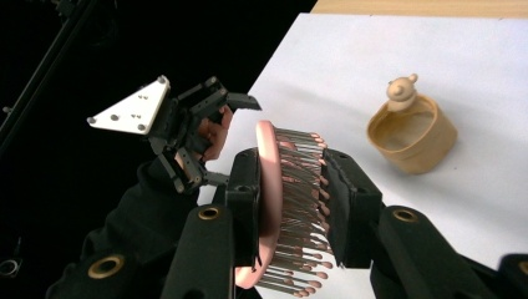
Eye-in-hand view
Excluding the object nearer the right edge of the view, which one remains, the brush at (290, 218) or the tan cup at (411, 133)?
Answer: the brush
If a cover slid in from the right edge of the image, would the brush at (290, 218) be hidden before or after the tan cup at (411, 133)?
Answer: after
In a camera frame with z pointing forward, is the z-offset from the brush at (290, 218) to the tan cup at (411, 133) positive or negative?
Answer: positive
